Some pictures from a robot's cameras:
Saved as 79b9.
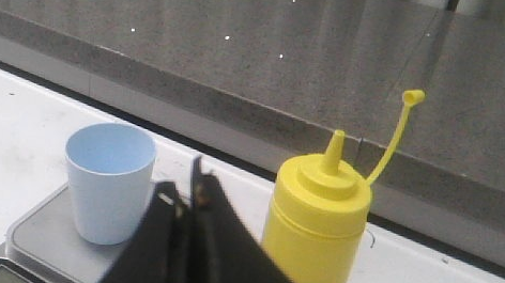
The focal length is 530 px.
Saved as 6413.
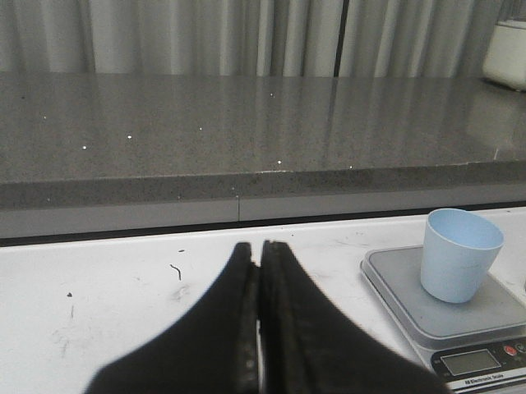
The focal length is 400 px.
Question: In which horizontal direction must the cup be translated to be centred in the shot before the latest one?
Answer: right

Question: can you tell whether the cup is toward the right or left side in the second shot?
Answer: right

